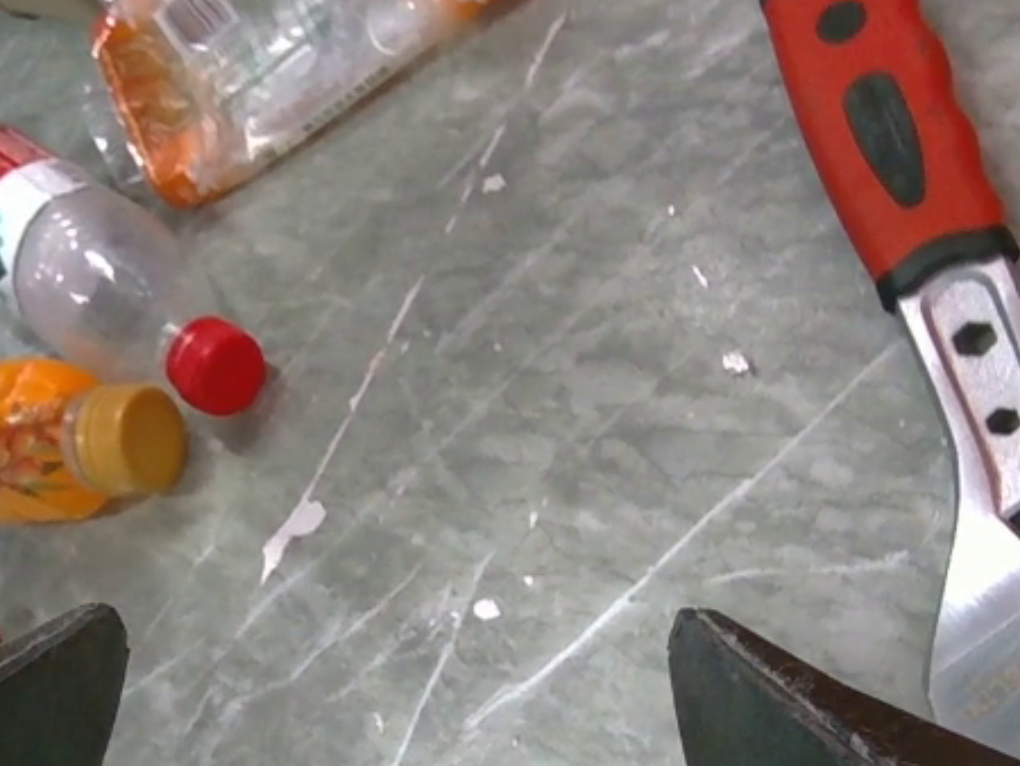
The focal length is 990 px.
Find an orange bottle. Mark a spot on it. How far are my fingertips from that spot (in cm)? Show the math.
Where the fingertips would meet: pixel (396, 629), depth ≈ 14.9 cm
Orange bottle: pixel (80, 440), depth ≈ 34.2 cm
Forward = object depth - fingertip depth = 34.2 - 14.9 = 19.3 cm
Right of the fingertips ≈ -11.8 cm
Down from the fingertips ≈ -4.1 cm
Straight-line distance = √(forward² + right² + down²) = √(19.3² + (-11.8)² + (-4.1)²) = 23.0 cm
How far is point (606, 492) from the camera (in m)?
0.267
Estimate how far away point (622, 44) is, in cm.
30.9
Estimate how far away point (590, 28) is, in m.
0.318
